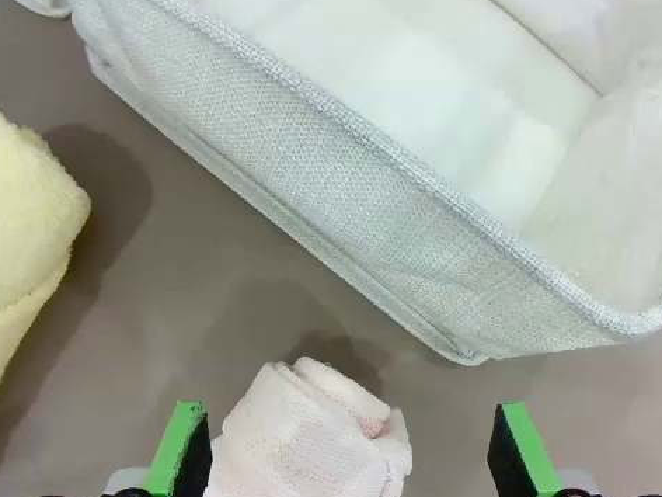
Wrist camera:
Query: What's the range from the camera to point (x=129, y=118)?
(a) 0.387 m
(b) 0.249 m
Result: (b) 0.249 m
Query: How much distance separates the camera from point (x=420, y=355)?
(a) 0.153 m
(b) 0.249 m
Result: (b) 0.249 m
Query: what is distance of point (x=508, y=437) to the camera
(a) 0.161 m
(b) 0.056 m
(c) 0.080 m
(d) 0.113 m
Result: (d) 0.113 m
